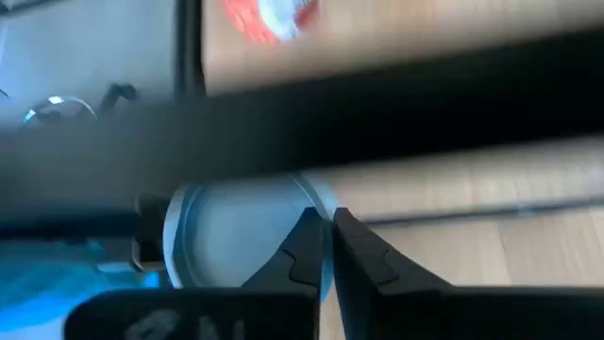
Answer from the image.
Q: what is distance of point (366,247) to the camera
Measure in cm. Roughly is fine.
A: Around 7 cm.
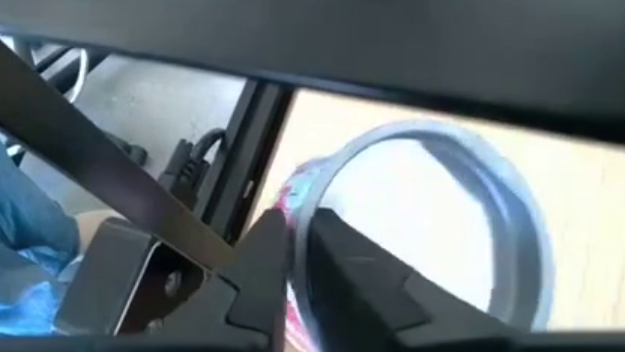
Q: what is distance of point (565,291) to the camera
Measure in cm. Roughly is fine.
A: Around 15 cm.
